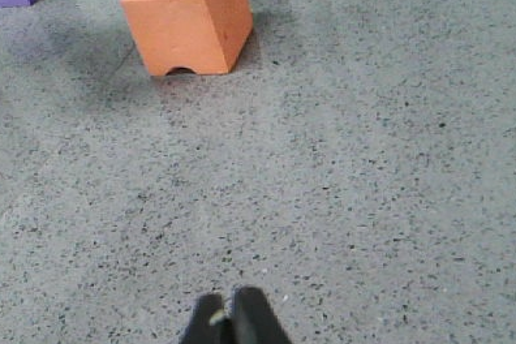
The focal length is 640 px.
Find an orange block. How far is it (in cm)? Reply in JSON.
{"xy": [186, 4], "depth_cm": 40.2}
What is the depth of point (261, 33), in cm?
46.1
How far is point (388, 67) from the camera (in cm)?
39.5
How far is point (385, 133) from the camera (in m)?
0.352
